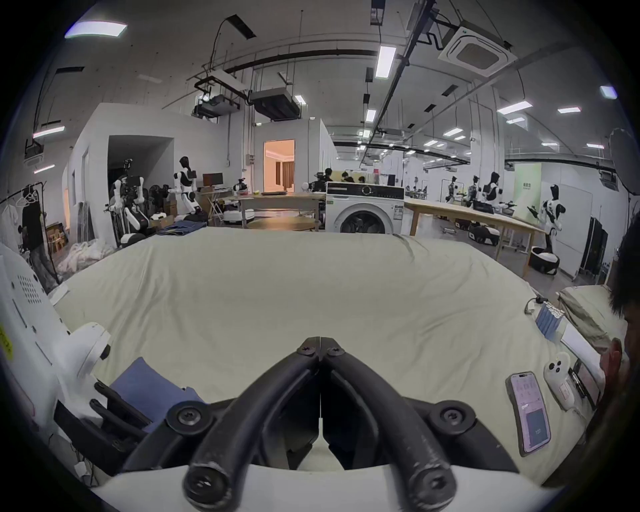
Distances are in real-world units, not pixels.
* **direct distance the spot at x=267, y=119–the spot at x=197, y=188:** 137.0 inches
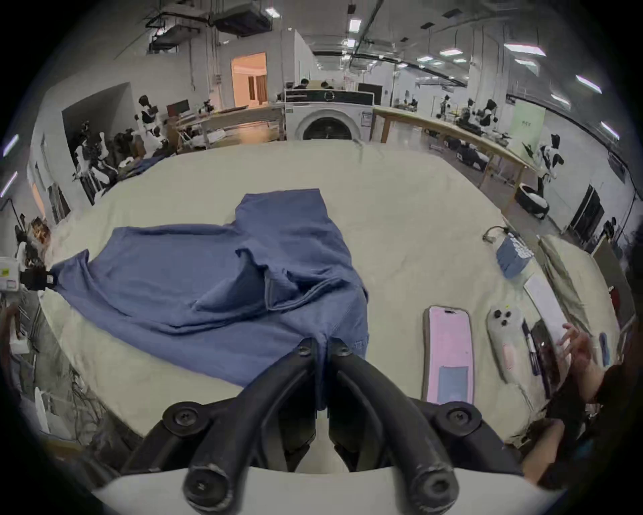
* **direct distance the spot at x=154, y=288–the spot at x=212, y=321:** 5.5 inches
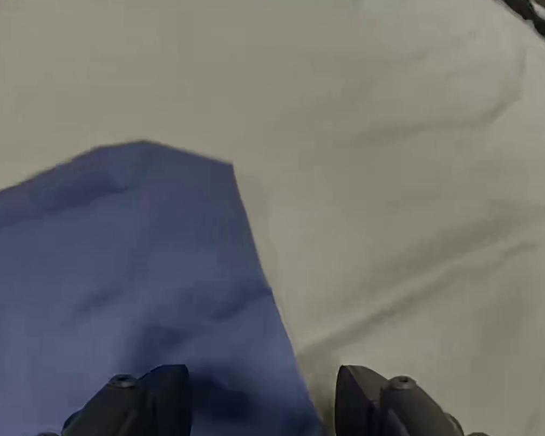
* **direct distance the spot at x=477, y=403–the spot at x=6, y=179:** 11.3 inches
